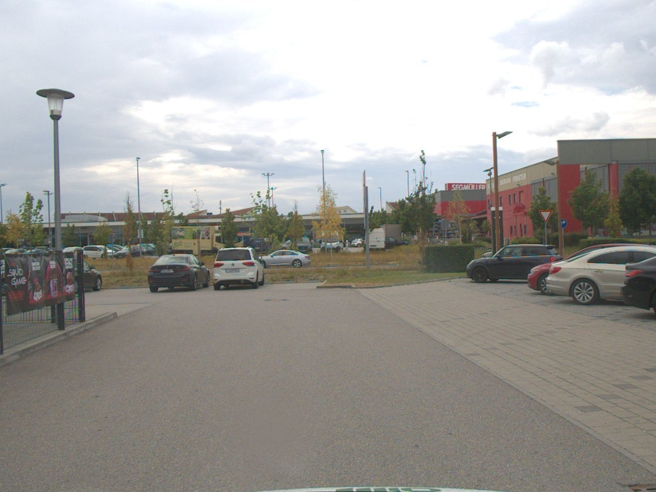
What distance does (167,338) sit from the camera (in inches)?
432

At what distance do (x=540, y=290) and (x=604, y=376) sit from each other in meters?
13.6

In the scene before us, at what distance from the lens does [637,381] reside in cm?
727

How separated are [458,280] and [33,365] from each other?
2044cm

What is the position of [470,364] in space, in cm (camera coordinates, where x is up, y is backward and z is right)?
(-146, -851, 184)

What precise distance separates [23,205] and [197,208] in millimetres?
29538

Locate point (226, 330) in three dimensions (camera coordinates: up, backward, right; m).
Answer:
(-1.45, -11.96, -1.81)

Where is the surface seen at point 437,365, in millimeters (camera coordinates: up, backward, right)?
(-1468, -8482, 1410)

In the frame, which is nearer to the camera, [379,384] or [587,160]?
[379,384]

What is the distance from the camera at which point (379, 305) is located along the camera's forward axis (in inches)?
673

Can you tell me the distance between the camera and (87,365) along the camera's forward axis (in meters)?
8.51

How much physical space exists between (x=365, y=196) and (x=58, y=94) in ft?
101

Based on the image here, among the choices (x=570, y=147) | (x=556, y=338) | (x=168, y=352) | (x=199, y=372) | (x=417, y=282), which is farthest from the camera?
(x=570, y=147)

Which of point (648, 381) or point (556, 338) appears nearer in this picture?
point (648, 381)

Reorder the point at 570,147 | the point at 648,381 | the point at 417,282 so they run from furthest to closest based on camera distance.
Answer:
the point at 570,147 > the point at 417,282 > the point at 648,381

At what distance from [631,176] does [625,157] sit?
9390mm

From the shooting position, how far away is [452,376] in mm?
7852

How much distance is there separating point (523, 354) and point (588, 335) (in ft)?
7.44

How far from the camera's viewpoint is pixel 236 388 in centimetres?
711

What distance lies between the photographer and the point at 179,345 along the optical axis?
401 inches

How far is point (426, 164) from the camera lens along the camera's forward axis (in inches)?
1379

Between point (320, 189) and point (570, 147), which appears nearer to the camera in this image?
point (320, 189)

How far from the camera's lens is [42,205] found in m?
35.6
